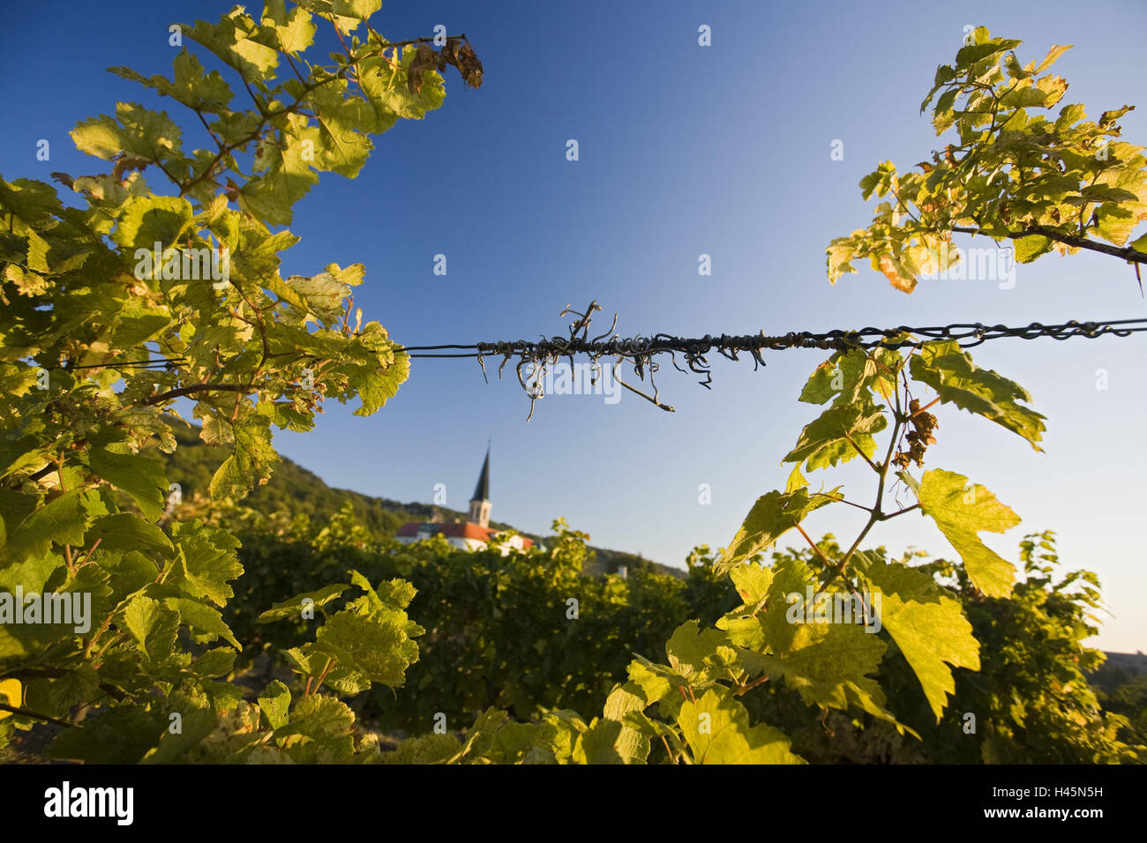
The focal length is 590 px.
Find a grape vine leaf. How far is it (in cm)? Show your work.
Position in the image: (921, 624)
Edge pixels: (861, 550), (953, 690)
Apparent size = sqrt((953 - 861)**2 + (690 - 550)**2) = 168 px
Physical size ~ 13.2 cm
Distance = focal length * physical size / apparent size = 590 * 13.2 / 168 = 46.4 cm
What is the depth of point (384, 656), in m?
0.470
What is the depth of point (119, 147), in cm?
46.9
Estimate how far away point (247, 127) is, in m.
0.470
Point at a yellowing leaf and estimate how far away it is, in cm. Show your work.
Position in the image: (966, 525)
Edge pixels: (936, 469), (1009, 593)
Apparent size = sqrt((1009 - 936)**2 + (593 - 469)**2) = 144 px
Physical size ~ 11.4 cm
Distance = focal length * physical size / apparent size = 590 * 11.4 / 144 = 46.7 cm
